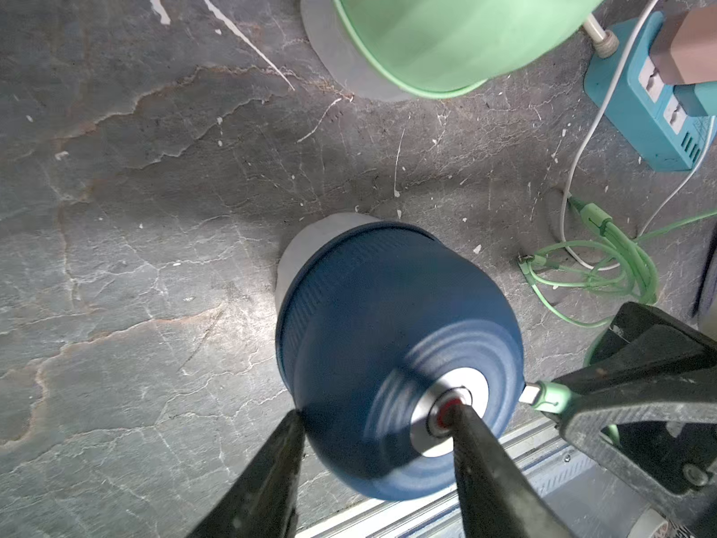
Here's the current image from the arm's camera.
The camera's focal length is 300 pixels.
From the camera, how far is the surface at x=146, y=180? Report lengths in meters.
0.145 meters

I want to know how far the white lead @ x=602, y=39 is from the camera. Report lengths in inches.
7.9 inches

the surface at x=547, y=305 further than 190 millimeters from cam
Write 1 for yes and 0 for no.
1

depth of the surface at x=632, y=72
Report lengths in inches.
7.7 inches

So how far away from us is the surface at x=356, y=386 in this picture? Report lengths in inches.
3.4 inches

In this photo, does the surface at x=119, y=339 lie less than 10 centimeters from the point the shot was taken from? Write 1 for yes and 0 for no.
0

